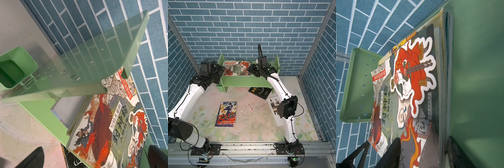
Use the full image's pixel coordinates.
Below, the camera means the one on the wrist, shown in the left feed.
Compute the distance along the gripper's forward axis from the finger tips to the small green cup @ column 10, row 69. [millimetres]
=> Approximately 240 mm.
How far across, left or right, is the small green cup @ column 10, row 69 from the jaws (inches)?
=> For the small green cup @ column 10, row 69: 9.5 in left.
